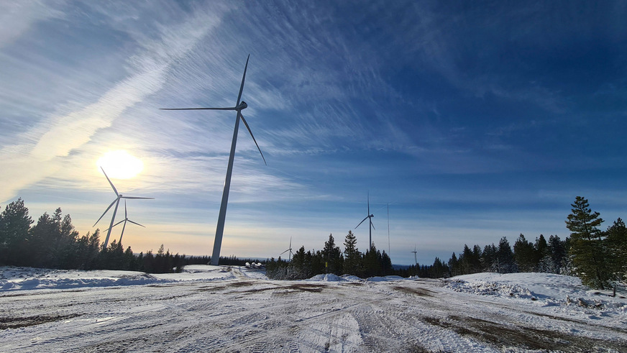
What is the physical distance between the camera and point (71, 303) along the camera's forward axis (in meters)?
8.81

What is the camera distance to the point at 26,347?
4.60 meters

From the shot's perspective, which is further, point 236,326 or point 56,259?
point 56,259

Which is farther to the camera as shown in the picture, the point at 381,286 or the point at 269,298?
the point at 381,286

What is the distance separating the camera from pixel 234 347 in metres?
5.21

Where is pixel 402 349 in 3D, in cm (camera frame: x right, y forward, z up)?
(209, 563, -408)

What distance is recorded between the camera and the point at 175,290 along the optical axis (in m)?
14.0

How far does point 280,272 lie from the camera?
76188 millimetres

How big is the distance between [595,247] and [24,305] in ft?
137

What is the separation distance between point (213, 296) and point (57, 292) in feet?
25.6

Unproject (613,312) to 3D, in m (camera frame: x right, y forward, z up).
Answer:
(15.16, 12.08, -6.86)

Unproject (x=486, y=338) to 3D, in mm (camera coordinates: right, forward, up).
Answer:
(4912, 6793, -4616)

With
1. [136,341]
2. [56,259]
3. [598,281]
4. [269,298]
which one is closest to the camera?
[136,341]

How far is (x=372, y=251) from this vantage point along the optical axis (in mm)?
70562

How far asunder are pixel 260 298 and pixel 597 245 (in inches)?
1314

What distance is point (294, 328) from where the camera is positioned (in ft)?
23.1

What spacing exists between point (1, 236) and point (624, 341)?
70265mm

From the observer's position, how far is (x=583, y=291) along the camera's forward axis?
2097 centimetres

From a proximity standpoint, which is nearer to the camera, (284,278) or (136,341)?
(136,341)

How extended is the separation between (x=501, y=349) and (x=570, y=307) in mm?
12520

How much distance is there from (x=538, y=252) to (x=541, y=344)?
92.8 meters

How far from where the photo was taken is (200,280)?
80.4 ft

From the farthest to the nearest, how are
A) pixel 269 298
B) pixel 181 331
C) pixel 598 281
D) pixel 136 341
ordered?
pixel 598 281 → pixel 269 298 → pixel 181 331 → pixel 136 341
